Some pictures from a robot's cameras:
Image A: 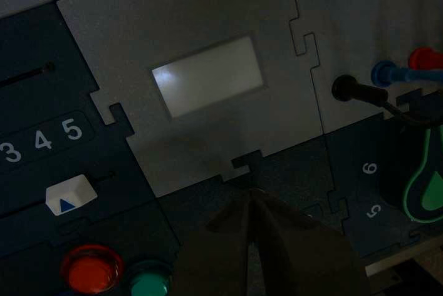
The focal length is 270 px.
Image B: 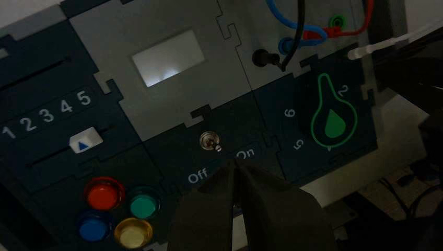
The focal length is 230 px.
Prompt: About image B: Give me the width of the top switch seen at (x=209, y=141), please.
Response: Probably around 17 millimetres.

